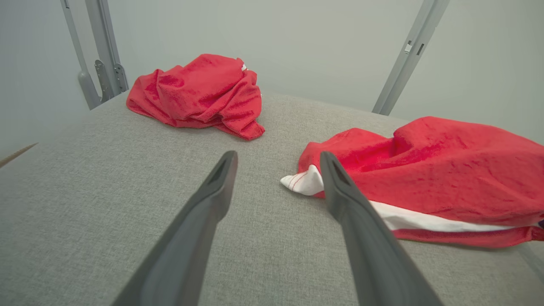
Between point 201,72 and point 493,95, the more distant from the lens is point 493,95.
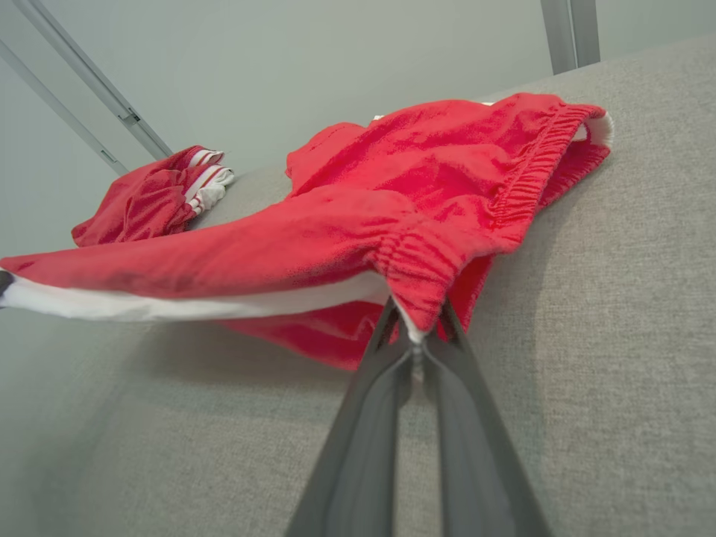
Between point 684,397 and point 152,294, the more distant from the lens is point 152,294.
